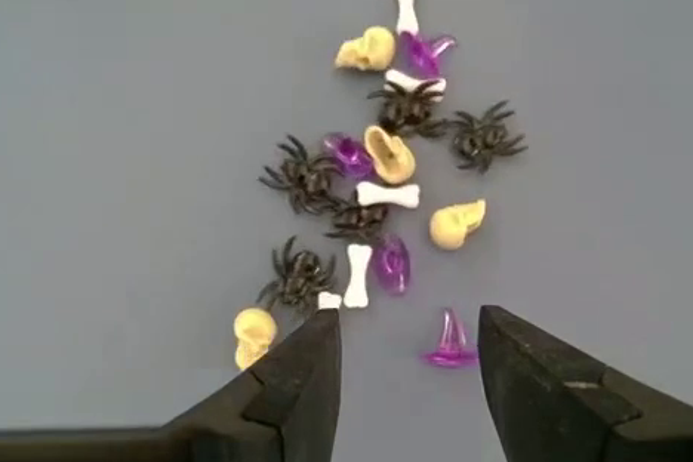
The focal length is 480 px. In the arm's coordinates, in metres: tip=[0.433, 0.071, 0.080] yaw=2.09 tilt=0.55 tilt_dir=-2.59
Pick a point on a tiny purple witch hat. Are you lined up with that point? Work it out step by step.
Tiny purple witch hat: pixel (449, 357)
Where the gripper would land: (393, 346)
Gap right in the picture: about 0.022 m
Gap up in the picture: about -0.004 m
Picture right, in the arm's axes = (cos(yaw), sin(yaw)) = (cos(2.09), sin(2.09)) = (-0.496, 0.868)
Picture up, in the arm's axes = (-sin(yaw), cos(yaw)) = (-0.868, -0.496)
Move = gap right * picture right + gap up * picture up = 0.022 * (-0.496, 0.868) + (-0.004) * (-0.868, -0.496) = (-0.007, 0.021) m
Goal = tip + move = (0.433, 0.071) + (-0.007, 0.021) = (0.426, 0.092) m
Length of the move = sqrt((-0.007)^2 + 0.021^2) = 0.022 m
Lined up (within 0.02 m)? 0.022 >= 0.02, so no
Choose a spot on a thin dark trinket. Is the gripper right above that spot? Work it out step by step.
Thin dark trinket: pixel (483, 142)
Where the gripper would land: (393, 346)
Gap right in the picture: about 0.037 m
Gap up in the picture: about 0.081 m
Picture right, in the arm's axes = (cos(yaw), sin(yaw)) = (cos(2.09), sin(2.09)) = (-0.496, 0.868)
Picture up, in the arm's axes = (-sin(yaw), cos(yaw)) = (-0.868, -0.496)
Move = gap right * picture right + gap up * picture up = 0.037 * (-0.496, 0.868) + 0.081 * (-0.868, -0.496) = (-0.089, -0.008) m
Goal = tip + move = (0.433, 0.071) + (-0.089, -0.008) = (0.344, 0.063) m
Length of the move = sqrt((-0.089)^2 + (-0.008)^2) = 0.089 m
Lined up (within 0.02 m)? 0.089 >= 0.02, so no
